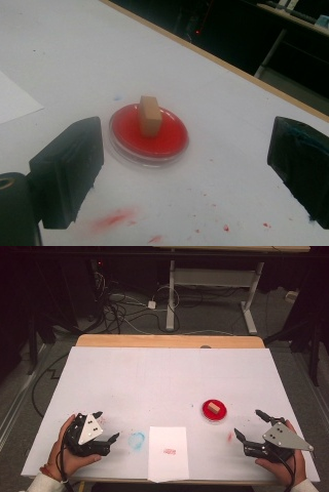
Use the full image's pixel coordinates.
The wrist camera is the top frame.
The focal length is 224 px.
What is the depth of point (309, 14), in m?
1.30
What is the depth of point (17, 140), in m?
0.18
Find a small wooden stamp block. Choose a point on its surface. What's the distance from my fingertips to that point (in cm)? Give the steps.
Where the fingertips would meet: at (185, 135), depth ≈ 11.2 cm
Small wooden stamp block: at (149, 115), depth ≈ 19.8 cm
Forward = object depth − fingertip depth = 19.8 − 11.2 = 8.6 cm
Right of the fingertips ≈ -2.5 cm
Down from the fingertips ≈ -1.3 cm
Total distance = √(forward² + right² + down²) = √(8.6² + (-2.5)² + (-1.3)²) = 9.0 cm
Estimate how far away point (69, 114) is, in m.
0.22
